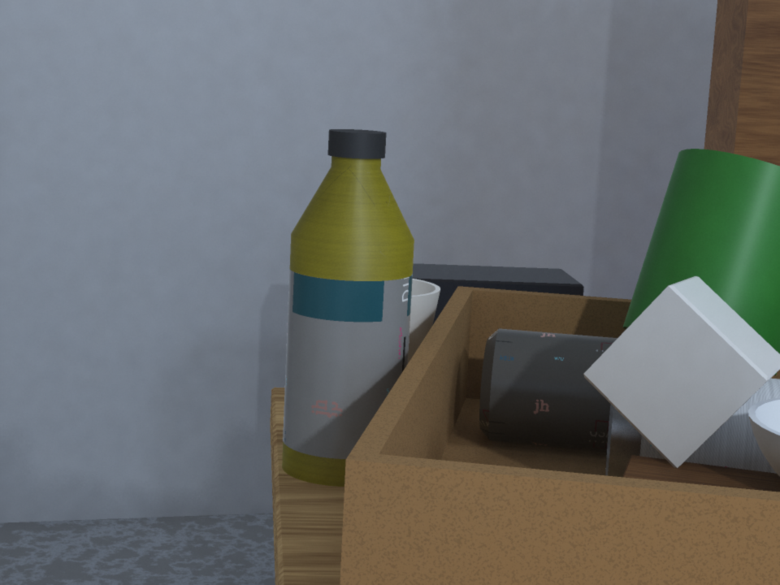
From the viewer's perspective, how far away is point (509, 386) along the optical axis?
2.522 ft

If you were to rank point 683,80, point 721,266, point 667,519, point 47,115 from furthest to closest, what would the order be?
point 683,80, point 47,115, point 721,266, point 667,519

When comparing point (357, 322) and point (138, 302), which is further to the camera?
point (138, 302)

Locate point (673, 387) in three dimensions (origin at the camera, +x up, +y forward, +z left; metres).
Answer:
(-0.043, 0.622, -0.129)

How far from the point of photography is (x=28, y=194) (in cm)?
306.7

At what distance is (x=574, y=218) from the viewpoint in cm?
340.8

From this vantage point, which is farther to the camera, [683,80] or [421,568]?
[683,80]

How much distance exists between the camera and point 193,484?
3.287 m

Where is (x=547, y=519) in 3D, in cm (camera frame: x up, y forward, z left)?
(-8.3, 50.1, -5.7)

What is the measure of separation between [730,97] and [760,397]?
153.9 cm

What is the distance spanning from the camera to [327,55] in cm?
317.9

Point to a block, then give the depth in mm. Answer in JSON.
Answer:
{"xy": [683, 368], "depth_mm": 619}

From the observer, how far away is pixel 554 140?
335.8cm

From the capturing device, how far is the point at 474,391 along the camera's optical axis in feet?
2.947

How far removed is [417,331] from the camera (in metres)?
0.847

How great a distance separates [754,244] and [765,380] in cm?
16.3

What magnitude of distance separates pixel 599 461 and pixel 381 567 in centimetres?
28.7

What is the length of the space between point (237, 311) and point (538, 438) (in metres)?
2.495
